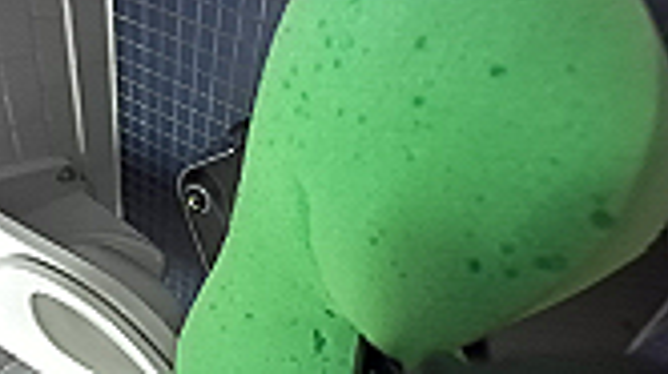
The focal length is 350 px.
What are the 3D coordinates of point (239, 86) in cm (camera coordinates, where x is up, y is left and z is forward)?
(23.3, 21.9, 80.8)

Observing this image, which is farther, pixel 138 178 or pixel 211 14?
pixel 138 178

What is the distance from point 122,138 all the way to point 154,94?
0.762 ft

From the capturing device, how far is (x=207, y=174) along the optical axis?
0.578 meters

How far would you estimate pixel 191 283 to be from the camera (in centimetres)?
123.5

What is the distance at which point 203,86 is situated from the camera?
0.853m

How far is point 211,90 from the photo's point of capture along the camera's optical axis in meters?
0.847

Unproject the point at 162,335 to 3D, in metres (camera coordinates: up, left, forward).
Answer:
(-0.264, 0.302, 0.610)

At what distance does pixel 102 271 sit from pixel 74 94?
0.528m

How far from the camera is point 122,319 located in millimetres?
601

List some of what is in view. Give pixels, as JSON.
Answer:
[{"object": "sponge", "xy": [440, 170]}]

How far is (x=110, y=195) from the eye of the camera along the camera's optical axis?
3.731 ft

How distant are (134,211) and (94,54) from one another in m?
0.525

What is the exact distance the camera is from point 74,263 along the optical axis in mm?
621

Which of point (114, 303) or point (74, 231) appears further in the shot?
point (74, 231)

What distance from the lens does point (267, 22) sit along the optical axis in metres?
0.705

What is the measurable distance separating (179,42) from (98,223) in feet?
1.702
